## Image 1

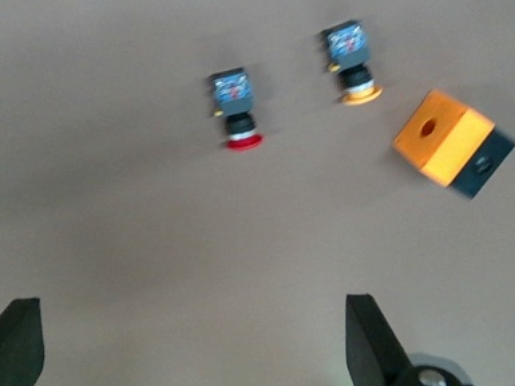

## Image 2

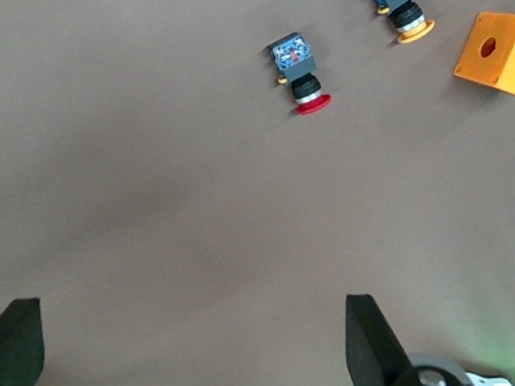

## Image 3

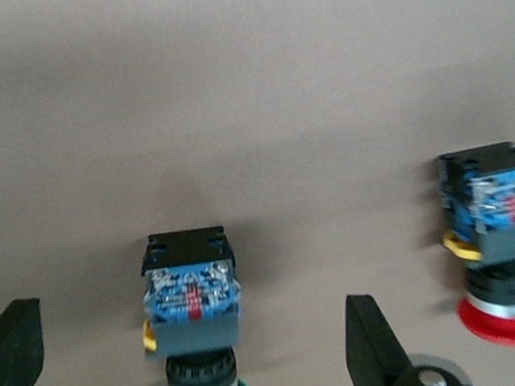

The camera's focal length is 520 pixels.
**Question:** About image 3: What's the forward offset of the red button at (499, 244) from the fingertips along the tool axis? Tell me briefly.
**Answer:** 38 millimeters along the approach axis.

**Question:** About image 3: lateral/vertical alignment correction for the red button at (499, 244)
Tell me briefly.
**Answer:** Translate 118 millimeters to the right and 5 millimeters up.

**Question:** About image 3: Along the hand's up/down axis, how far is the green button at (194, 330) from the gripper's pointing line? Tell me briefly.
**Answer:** Jog 26 millimeters down.

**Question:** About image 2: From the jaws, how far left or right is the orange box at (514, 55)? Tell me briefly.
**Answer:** Probably 284 millimeters to the right.

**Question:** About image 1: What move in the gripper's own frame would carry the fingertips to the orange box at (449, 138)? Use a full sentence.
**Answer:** Move 221 millimeters to the right, 3 millimeters up and 318 millimeters forward.

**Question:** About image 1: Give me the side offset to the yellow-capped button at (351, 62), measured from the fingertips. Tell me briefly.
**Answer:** Looks like 133 millimeters to the right.

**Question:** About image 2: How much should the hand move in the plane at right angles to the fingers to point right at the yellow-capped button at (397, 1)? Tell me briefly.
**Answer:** Translate 180 millimeters to the right and 132 millimeters up.

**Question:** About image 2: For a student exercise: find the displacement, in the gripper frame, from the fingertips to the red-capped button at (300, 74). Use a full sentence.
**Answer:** 85 millimeters to the right, 61 millimeters up and 351 millimeters forward to get there.

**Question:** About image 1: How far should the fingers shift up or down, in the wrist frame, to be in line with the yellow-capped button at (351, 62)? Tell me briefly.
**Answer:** 73 millimeters up in the wrist view.

